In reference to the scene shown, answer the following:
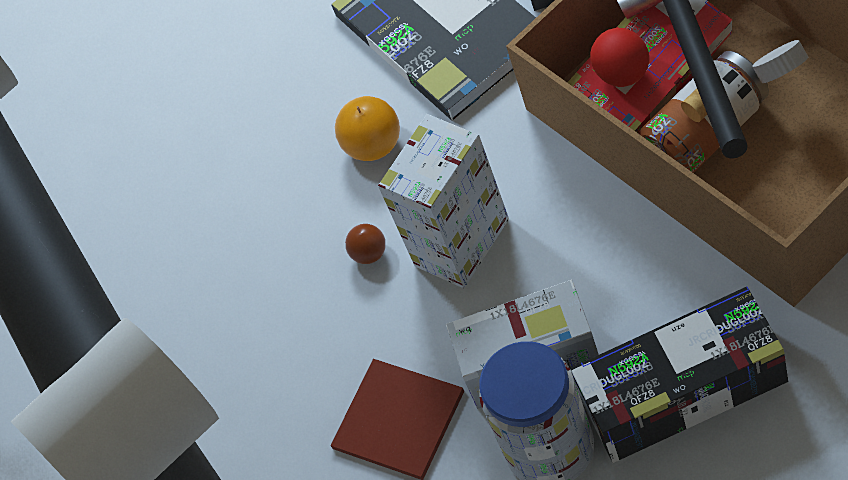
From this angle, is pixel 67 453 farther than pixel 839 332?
No

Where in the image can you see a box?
(521, 323)

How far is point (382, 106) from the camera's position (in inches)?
83.16

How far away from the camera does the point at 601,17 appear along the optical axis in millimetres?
2126

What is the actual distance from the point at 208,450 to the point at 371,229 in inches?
11.19

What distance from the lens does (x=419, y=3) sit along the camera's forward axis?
2216 mm

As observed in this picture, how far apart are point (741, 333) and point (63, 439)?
29.85 inches

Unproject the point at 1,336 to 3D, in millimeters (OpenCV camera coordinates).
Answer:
(-460, 105, 2141)

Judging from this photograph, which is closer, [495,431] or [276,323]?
[495,431]

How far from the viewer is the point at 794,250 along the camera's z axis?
73.50 inches

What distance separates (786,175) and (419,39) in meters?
0.442

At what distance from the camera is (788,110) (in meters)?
2.062

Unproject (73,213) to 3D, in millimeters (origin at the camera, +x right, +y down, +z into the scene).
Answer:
(-392, -30, 2203)

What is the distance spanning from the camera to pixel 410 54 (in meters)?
2.183

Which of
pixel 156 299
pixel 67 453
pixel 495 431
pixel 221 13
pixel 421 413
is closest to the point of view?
pixel 67 453

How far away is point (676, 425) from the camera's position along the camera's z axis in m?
1.895

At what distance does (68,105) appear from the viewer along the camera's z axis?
89.86 inches

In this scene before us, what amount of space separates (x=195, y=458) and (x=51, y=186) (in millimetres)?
812

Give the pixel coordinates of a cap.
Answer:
(780, 61)
